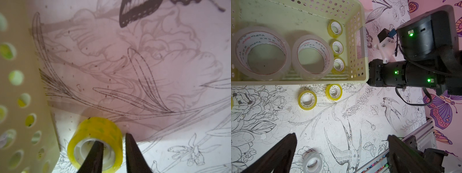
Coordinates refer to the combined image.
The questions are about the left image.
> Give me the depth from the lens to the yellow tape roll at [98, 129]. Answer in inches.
3.2 inches
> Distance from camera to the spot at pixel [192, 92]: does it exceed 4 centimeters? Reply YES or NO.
YES
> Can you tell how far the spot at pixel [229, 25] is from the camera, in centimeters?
6.4 centimeters
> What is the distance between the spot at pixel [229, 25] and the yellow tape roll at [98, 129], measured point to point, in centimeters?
11.4 centimeters
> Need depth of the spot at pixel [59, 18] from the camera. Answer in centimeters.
6.9 centimeters
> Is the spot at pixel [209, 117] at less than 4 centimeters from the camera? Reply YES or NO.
NO
